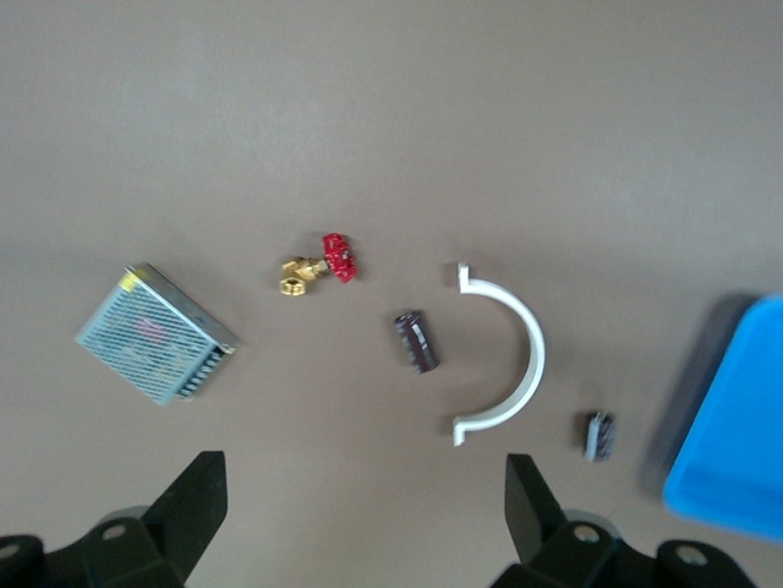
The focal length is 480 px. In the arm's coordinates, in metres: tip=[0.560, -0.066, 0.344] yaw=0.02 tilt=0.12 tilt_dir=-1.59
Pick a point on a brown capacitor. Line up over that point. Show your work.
Brown capacitor: at (417, 342)
Going straight down, the gripper lands at: (387, 291)
Gap right in the image ≈ 0.032 m
Gap up in the image ≈ -0.051 m
Image right, in the arm's axes = (cos(yaw), sin(yaw)) = (cos(0.02), sin(0.02)) = (1.000, 0.020)
Image up, in the arm's axes = (-sin(yaw), cos(yaw)) = (-0.020, 1.000)
Move = gap right × image right + gap up × image up = 0.032 × (1.000, 0.020) + (-0.051) × (-0.020, 1.000) = (0.033, -0.050) m
New position = tip + move = (0.560, -0.066) + (0.033, -0.050) = (0.593, -0.116) m
Length of the move = √(0.033² + (-0.050)²) = 0.060 m
Lined up before moving (within 0.02 m)? 0.060 ≥ 0.02, so no
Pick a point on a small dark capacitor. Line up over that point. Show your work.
Small dark capacitor: at (597, 436)
Going straight down, the gripper lands at: (387, 291)
Gap right in the image ≈ 0.228 m
Gap up in the image ≈ -0.162 m
Image right, in the arm's axes = (cos(yaw), sin(yaw)) = (cos(0.02), sin(0.02)) = (1.000, 0.020)
Image up, in the arm's axes = (-sin(yaw), cos(yaw)) = (-0.020, 1.000)
Move = gap right × image right + gap up × image up = 0.228 × (1.000, 0.020) + (-0.162) × (-0.020, 1.000) = (0.231, -0.157) m
New position = tip + move = (0.560, -0.066) + (0.231, -0.157) = (0.791, -0.223) m
Length of the move = √(0.231² + (-0.157)²) = 0.279 m
Lined up before moving (within 0.02 m)? 0.279 ≥ 0.02, so no
